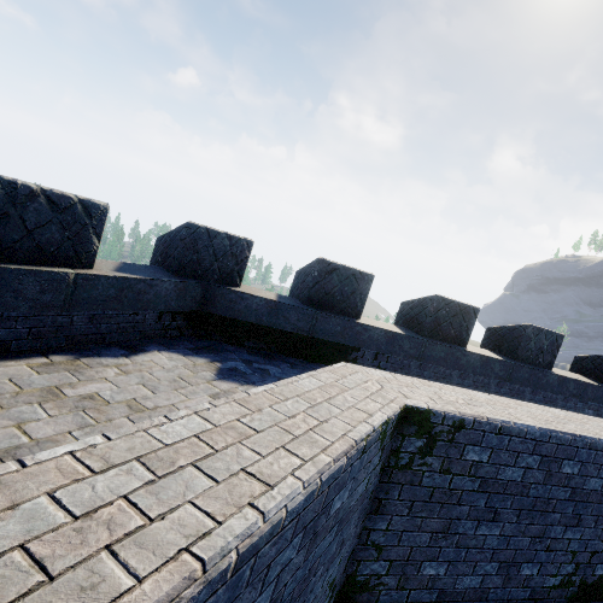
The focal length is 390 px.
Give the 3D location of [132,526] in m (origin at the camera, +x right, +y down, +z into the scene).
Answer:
(-0.65, 0.88, 1.61)

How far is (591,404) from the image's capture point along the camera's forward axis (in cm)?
1031

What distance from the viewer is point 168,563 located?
149cm

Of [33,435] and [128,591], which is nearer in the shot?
[128,591]

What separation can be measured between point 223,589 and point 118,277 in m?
4.80

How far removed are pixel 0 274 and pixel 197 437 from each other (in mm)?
3529

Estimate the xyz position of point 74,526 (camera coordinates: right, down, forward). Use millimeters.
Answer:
(-834, 835, 1546)

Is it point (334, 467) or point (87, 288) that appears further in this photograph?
point (87, 288)

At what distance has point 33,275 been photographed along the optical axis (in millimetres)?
4716

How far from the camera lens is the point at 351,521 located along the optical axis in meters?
3.52

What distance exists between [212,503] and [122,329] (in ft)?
15.7

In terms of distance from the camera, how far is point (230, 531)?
5.63 ft

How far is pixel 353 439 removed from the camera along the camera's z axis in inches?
112

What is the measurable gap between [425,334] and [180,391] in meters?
5.83

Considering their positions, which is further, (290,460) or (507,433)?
(507,433)

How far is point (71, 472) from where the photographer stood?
1808 millimetres

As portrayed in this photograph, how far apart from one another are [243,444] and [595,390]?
11.7 m

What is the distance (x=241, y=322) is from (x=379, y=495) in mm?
4239

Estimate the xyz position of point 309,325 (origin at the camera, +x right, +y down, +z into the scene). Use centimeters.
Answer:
(20, 47, 784)

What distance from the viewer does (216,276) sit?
7358mm

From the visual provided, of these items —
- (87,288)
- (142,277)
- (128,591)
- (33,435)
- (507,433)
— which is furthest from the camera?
(142,277)

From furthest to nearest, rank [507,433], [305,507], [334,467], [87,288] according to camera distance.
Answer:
[87,288]
[507,433]
[334,467]
[305,507]

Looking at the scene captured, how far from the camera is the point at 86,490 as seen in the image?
1.73 meters
